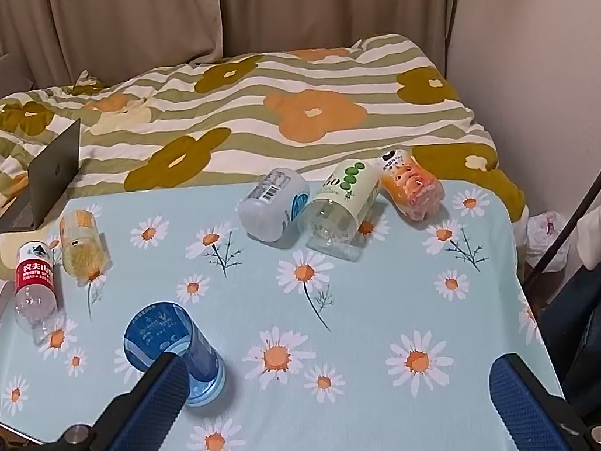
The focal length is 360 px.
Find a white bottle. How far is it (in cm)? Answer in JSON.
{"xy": [278, 198], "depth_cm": 39.8}
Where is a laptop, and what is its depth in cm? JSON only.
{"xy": [54, 167], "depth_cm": 75.6}
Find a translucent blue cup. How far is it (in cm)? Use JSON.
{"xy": [161, 328], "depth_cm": 29.6}
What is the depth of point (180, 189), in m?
0.502
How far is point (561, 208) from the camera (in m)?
0.770
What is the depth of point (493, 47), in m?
0.972
